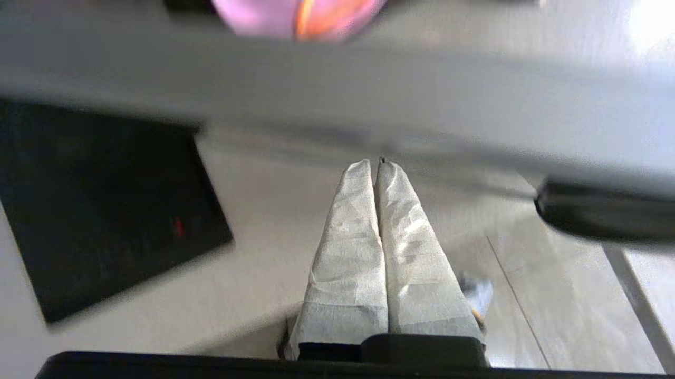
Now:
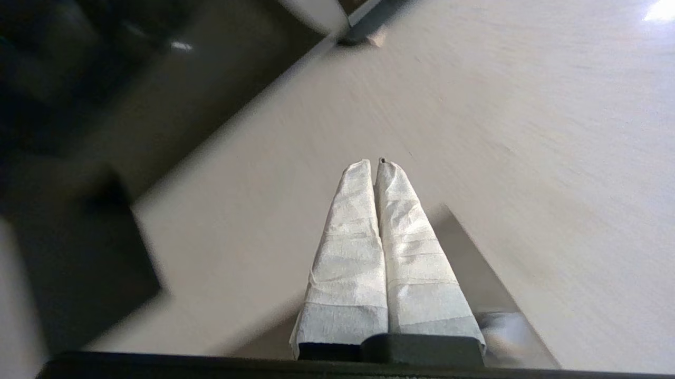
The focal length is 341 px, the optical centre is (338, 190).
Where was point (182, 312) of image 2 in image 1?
[242, 244]
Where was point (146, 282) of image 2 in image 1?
[190, 205]
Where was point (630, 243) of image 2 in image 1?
out of view
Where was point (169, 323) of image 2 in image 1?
[222, 254]
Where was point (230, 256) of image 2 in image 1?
[318, 186]
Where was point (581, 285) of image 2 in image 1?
out of view
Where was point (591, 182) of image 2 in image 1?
out of view
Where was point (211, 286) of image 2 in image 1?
[287, 216]
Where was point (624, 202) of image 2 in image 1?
out of view
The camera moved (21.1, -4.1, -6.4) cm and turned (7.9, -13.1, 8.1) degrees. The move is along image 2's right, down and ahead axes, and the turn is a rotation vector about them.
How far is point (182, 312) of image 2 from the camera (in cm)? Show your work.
In image 1: (242, 244)
Lens distortion: small
Without the rotation = (242, 244) rotated by (-7.9, 13.1, -8.1) degrees = (332, 299)
Parallax in x = 332 - 182 = 150 px
Pixels from centre = 332 - 338 = -6 px
Depth = (focal length * move right - pixels from centre * move ahead) / parallax = (341 * 21.1 - (-6) * (-6.4)) / 150 = (7195.1 - 38.4) / 150 = 7156.7 / 150 = 47.7 cm
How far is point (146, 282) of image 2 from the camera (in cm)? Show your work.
In image 1: (190, 205)
Lens distortion: small
Without the rotation = (190, 205) rotated by (-7.9, 13.1, -8.1) degrees = (280, 265)
Parallax in x = 280 - 146 = 134 px
Pixels from centre = 280 - 338 = -58 px
Depth = (focal length * move right - pixels from centre * move ahead) / parallax = (341 * 21.1 - (-58) * (-6.4)) / 134 = (7195.1 - 371.2) / 134 = 6823.9 / 134 = 50.9 cm
